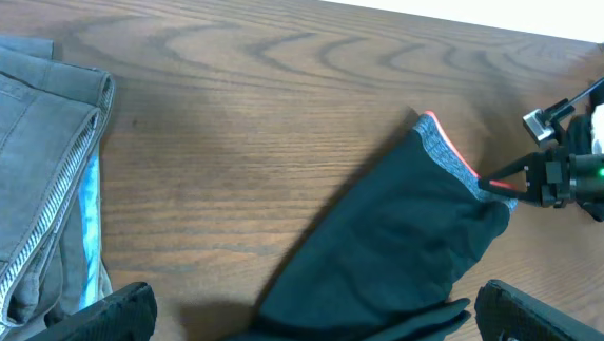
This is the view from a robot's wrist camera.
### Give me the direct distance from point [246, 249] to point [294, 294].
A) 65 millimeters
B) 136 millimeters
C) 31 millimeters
A) 65 millimeters

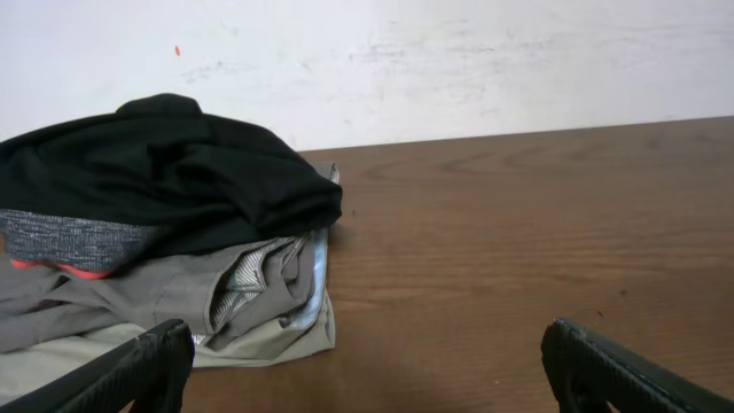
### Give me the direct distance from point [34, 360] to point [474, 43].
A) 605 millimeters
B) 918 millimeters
A) 605 millimeters

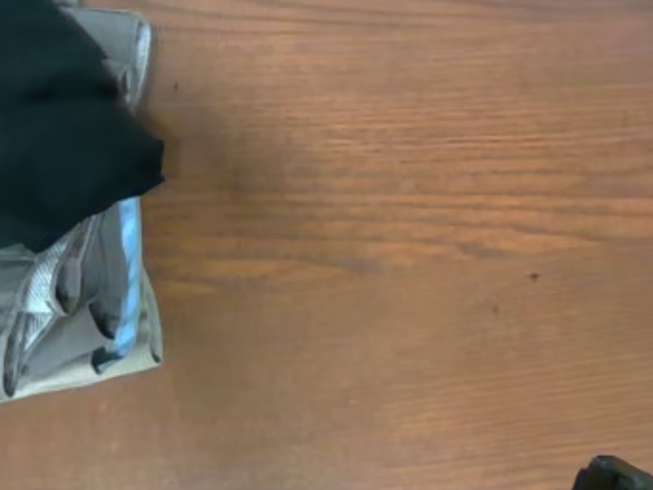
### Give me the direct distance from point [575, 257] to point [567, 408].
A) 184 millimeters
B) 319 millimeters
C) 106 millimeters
C) 106 millimeters

